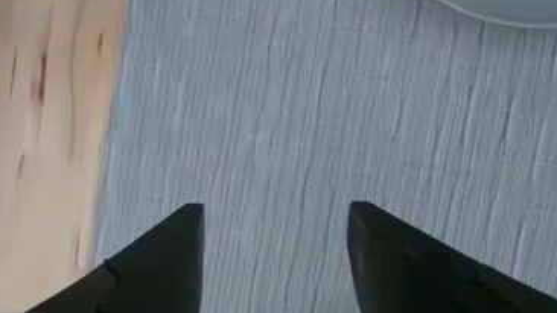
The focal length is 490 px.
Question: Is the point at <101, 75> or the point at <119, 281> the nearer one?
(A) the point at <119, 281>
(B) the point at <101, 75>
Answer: A

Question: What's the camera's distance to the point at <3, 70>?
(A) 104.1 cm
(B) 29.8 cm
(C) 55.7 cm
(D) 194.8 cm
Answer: B

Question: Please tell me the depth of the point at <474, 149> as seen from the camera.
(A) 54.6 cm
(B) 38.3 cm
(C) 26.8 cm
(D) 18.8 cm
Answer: C

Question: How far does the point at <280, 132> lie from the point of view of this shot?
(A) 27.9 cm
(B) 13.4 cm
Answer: A

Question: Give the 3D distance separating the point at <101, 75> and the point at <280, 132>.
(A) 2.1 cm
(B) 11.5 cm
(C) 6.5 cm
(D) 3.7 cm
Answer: B

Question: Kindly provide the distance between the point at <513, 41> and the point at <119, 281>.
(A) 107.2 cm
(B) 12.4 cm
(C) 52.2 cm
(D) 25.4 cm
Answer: D

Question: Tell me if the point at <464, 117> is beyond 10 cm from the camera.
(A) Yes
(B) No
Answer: A

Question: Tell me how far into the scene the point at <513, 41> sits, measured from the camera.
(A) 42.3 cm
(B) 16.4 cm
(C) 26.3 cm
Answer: C

